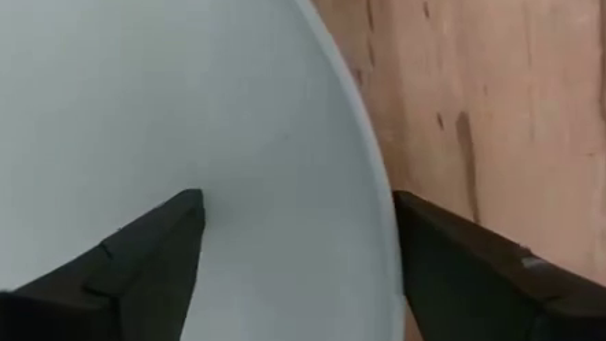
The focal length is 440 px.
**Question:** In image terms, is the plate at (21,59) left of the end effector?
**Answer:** Yes.

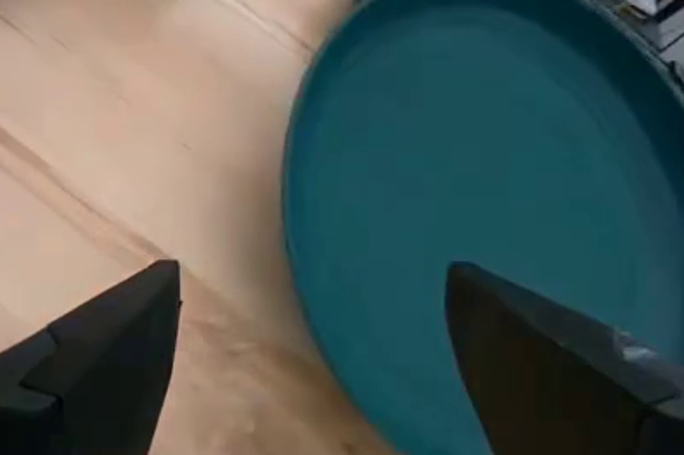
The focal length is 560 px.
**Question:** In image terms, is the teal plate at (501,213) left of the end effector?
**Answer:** No.

